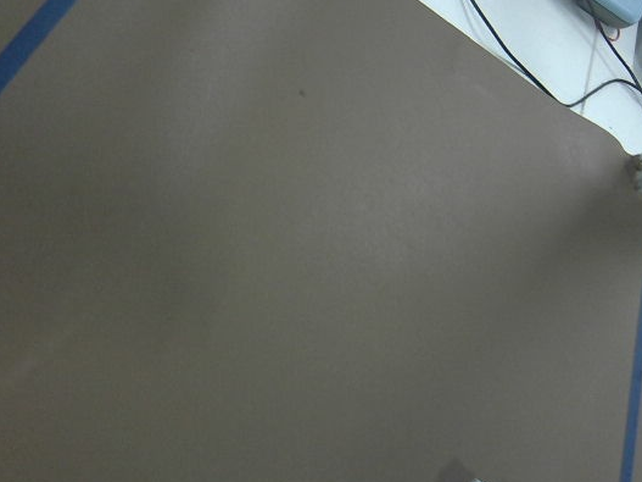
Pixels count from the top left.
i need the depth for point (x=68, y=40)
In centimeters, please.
26.3 cm

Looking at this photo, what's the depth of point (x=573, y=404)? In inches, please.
13.1 in

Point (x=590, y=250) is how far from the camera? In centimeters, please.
37.7 cm

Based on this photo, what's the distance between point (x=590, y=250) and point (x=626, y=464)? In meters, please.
0.133 m

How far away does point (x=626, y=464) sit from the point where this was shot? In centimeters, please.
33.9 cm

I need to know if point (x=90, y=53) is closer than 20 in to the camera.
Yes

